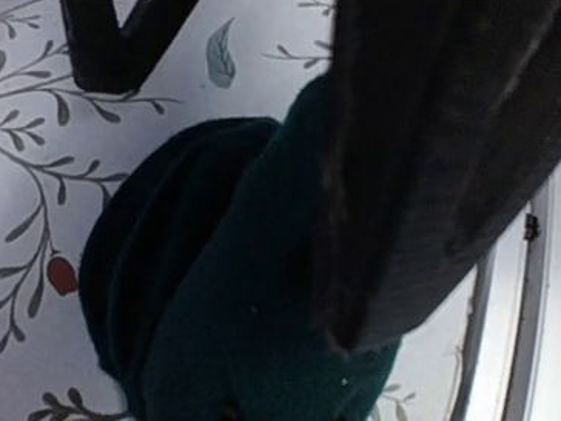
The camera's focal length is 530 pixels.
Prompt: Judging by depth only, is the surface at <295, 256> nearer to the viewer than the surface at <148, 167>? Return a boolean.
Response: True

Prompt: which is nearer, the surface at <281, 139> or the surface at <241, 85>
Response: The surface at <281, 139>.

Prompt: Where along the depth axis is the socks at <216, 316>, counting from the camera (inches)?
Response: About 3.5 inches.

Prompt: How far does the camera sit from the surface at <208, 350> (inches)?
Response: About 3.5 inches.

Prompt: So how far away from us is the surface at <79, 17> in this picture (inches)?
Response: About 4.2 inches.

Prompt: Estimate, in the real 3D scene, the distance from the surface at <79, 17> to the socks at <216, 316>. I need it in inches.
Response: About 2.9 inches.

Prompt: Tell me how far into the scene the surface at <231, 410> sits, measured from the camera. I need it in inches.
Response: About 3.5 inches.

Prompt: what is distance between the surface at <231, 410> and the surface at <295, 256>
I need it in inches.
Response: About 1.2 inches.

